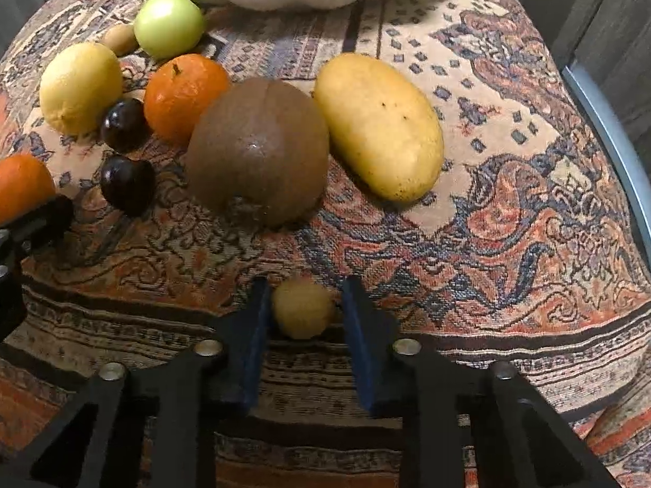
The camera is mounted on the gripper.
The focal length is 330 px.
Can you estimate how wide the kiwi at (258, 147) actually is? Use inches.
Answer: approximately 2.0 in
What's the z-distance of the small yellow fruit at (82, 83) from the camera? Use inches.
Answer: approximately 5.4 in
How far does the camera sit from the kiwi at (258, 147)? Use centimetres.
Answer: approximately 10.5 cm
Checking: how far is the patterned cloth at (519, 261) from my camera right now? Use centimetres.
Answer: approximately 12.6 cm
